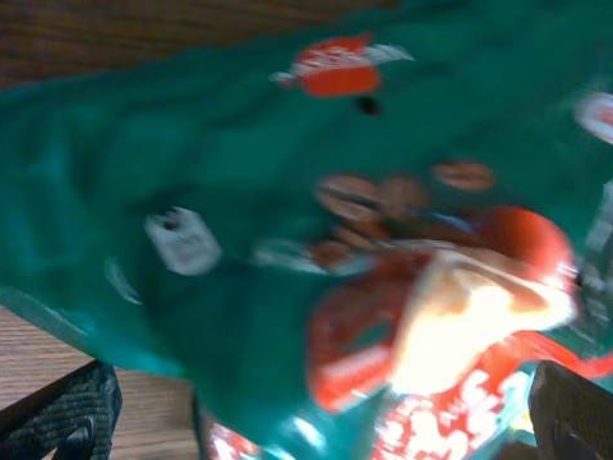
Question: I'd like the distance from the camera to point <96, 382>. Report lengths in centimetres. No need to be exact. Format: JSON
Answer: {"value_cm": 9}

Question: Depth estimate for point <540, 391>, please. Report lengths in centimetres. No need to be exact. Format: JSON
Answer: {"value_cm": 9}

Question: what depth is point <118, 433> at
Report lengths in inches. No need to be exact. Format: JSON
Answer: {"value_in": 7}

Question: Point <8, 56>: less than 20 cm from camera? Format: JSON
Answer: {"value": true}

